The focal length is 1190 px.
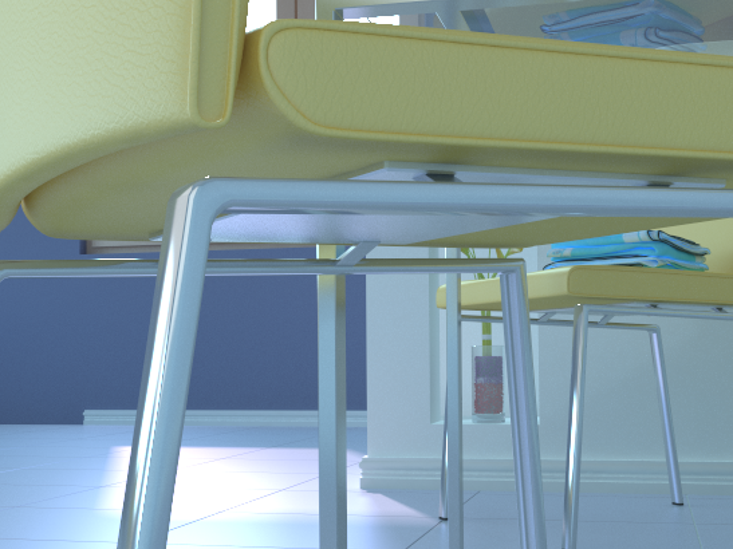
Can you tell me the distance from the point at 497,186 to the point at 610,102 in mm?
61

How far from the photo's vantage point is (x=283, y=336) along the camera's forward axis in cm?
474

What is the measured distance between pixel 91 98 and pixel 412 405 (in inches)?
77.8

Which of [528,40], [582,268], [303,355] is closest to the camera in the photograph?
[528,40]

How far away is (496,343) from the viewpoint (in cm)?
270

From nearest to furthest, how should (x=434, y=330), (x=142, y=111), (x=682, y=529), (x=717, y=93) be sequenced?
(x=142, y=111) < (x=717, y=93) < (x=682, y=529) < (x=434, y=330)

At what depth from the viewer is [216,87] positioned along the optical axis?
1.27 feet

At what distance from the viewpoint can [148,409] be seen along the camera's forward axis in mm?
373

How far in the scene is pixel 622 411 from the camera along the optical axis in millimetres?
2277

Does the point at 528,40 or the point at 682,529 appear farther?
the point at 682,529

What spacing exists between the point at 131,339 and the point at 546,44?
180 inches

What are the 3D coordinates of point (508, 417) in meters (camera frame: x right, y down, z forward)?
(0.32, 0.32, 2.63)

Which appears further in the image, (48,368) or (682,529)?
(48,368)

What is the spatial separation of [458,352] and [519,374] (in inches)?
27.6

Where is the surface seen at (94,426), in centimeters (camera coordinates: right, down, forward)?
(-111, 62, 479)

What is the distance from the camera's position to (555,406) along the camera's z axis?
2.31 m

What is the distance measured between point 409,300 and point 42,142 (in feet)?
6.33

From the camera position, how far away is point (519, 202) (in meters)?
0.43

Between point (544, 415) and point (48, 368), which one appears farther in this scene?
point (48, 368)

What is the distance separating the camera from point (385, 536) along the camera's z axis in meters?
1.72

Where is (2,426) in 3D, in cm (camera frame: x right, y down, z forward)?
(-150, 62, 484)

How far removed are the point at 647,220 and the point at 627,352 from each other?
1.62 metres

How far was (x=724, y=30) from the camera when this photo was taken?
1188 mm
